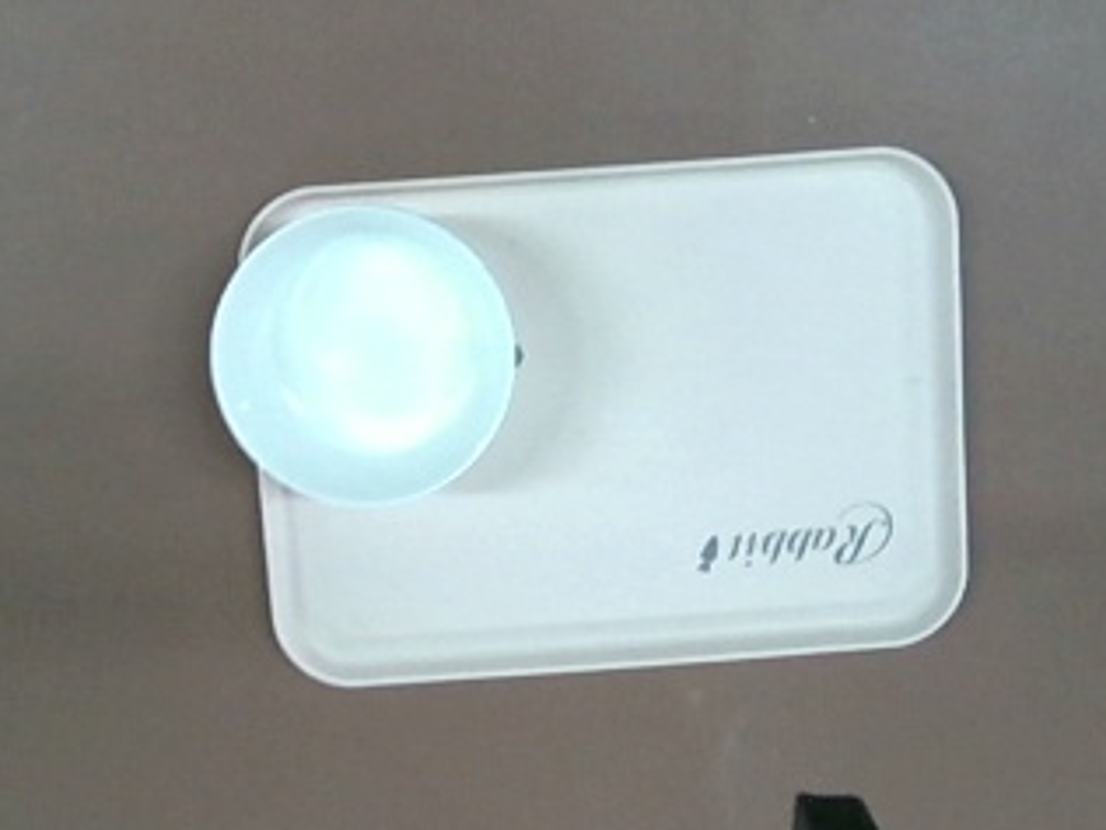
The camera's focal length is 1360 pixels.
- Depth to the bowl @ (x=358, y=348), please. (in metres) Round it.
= 0.57
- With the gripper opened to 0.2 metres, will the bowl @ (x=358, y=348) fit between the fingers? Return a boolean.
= true
